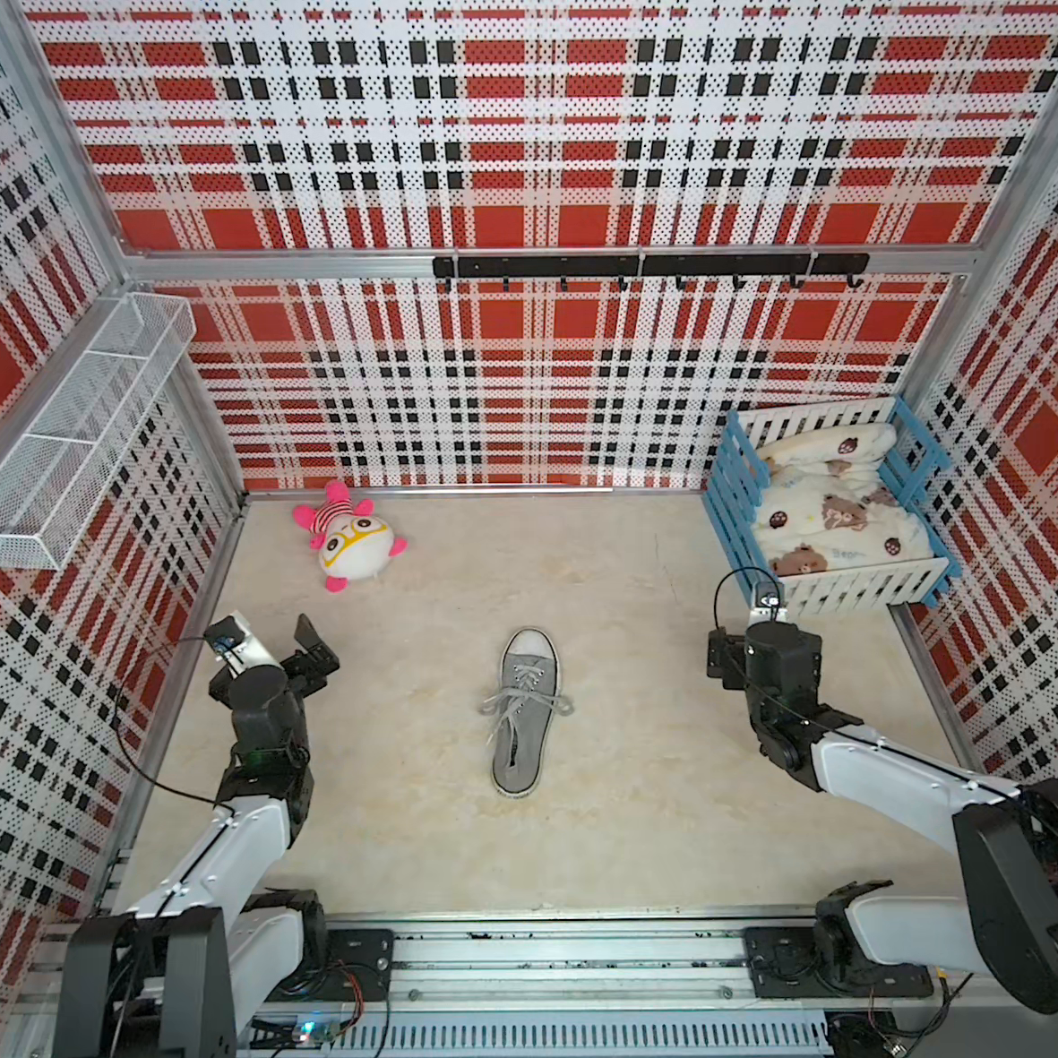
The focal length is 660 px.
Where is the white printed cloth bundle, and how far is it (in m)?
(824, 503), 1.059 m
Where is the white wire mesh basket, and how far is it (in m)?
(20, 520), 0.690 m
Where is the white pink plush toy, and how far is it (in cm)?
(350, 541), 106.4 cm
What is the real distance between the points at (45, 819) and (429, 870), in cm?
46.0
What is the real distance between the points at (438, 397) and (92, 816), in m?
0.801
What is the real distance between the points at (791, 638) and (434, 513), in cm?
70.9
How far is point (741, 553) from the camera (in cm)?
108.2
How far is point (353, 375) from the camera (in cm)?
110.4
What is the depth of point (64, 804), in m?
0.812
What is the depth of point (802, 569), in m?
1.016
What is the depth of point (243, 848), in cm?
53.8
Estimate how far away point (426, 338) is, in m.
1.044
